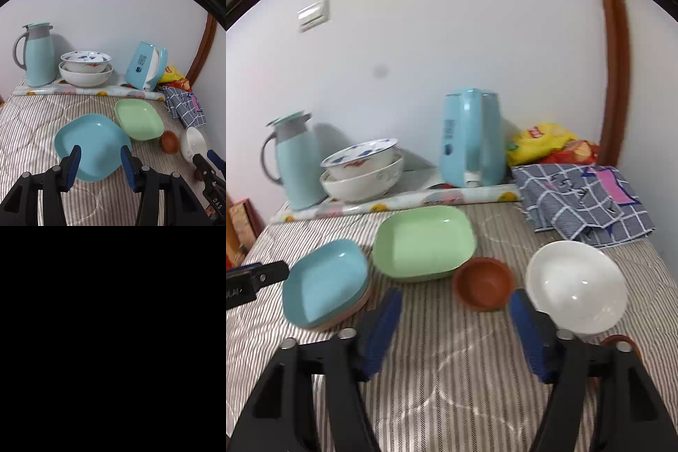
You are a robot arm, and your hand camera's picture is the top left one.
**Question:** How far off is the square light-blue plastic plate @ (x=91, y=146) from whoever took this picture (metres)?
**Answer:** About 0.226m.

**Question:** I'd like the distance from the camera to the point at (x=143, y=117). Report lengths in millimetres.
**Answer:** About 339mm from the camera.

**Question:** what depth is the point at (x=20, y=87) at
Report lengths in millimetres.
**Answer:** Looks like 283mm.

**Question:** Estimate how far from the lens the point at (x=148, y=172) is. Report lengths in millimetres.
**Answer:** About 71mm from the camera.

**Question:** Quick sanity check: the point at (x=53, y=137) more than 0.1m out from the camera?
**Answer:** Yes.

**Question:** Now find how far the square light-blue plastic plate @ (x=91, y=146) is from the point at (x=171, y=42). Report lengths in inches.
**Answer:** 24.5in

